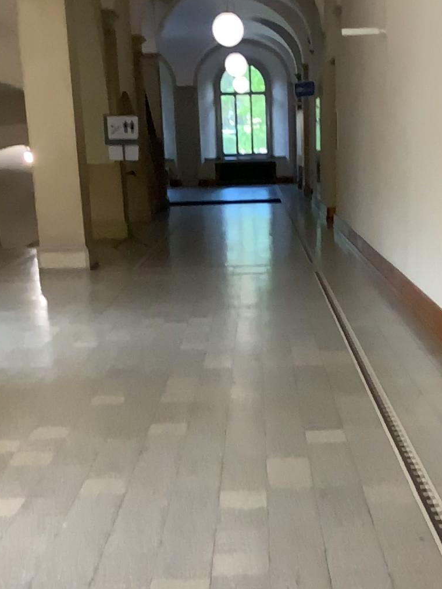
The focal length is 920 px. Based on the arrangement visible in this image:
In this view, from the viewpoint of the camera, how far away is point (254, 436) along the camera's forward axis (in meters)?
4.46

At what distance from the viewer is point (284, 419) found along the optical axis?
4.70 meters

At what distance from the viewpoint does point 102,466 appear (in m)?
4.14

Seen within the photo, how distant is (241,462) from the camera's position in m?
4.12

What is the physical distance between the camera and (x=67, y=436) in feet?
15.0

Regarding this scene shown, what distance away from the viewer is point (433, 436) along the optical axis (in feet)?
14.3

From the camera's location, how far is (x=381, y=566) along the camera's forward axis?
10.0ft

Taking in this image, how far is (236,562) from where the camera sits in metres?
3.14

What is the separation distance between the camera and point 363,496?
3664mm
